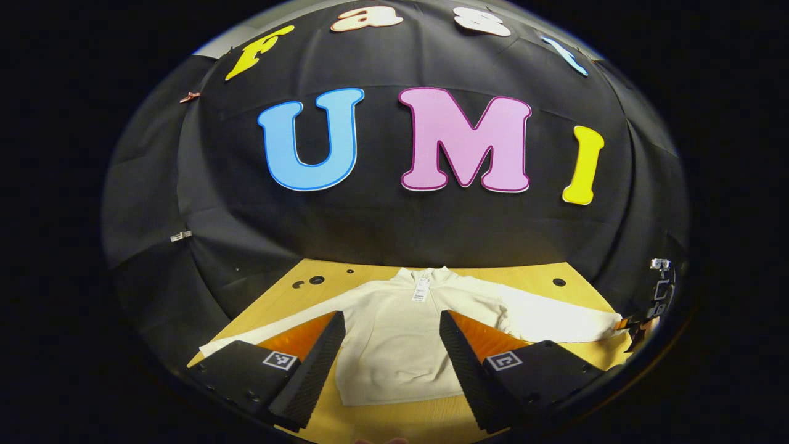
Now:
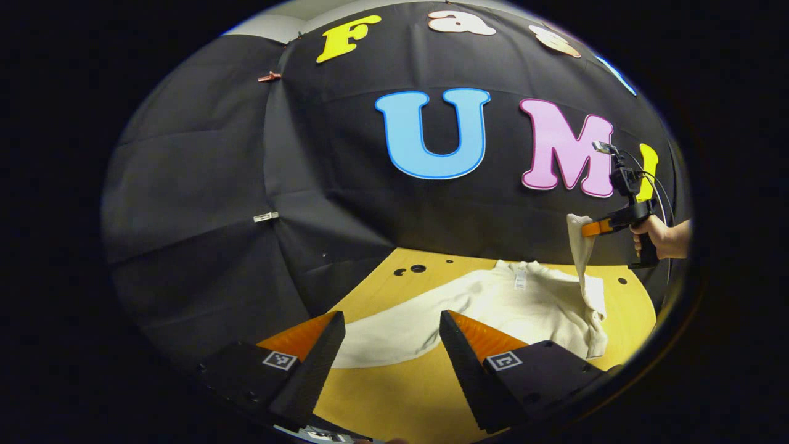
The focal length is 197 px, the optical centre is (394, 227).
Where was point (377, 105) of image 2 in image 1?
[259, 120]
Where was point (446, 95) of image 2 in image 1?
[319, 100]
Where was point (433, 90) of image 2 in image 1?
[308, 97]
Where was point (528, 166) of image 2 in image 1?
[409, 166]
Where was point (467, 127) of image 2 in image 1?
[337, 132]
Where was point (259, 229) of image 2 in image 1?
[176, 248]
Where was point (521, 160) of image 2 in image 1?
[402, 159]
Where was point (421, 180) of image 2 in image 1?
[299, 192]
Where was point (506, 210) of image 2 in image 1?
[392, 216]
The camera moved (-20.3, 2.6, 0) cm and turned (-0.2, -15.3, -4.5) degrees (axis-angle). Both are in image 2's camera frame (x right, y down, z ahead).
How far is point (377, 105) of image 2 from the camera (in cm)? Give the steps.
Same point in image 1: (259, 120)
Lens distortion: too large to triangulate
Depth: about 50.4 cm
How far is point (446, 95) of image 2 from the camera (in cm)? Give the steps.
Same point in image 1: (319, 100)
Lens distortion: too large to triangulate
Depth: about 42.5 cm
